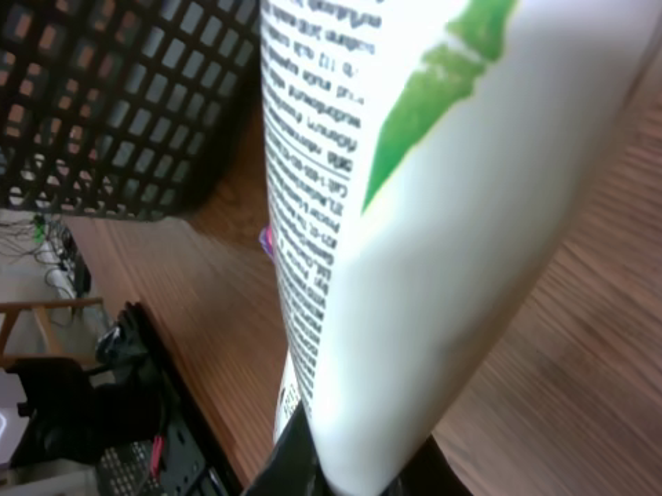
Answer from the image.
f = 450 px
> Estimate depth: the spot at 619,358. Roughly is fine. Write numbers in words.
Twenty-seven centimetres
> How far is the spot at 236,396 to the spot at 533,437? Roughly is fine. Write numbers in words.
Thirty centimetres
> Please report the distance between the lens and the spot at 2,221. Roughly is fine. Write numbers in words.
Three hundred thirty-nine centimetres
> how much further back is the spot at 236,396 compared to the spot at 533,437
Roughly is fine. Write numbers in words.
Eighteen centimetres
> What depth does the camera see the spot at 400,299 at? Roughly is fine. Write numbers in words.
Seven centimetres
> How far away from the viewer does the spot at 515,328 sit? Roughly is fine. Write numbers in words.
Thirty-two centimetres
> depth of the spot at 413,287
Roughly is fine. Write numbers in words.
Six centimetres
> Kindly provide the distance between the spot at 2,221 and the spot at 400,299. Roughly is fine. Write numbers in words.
Four hundred eleven centimetres
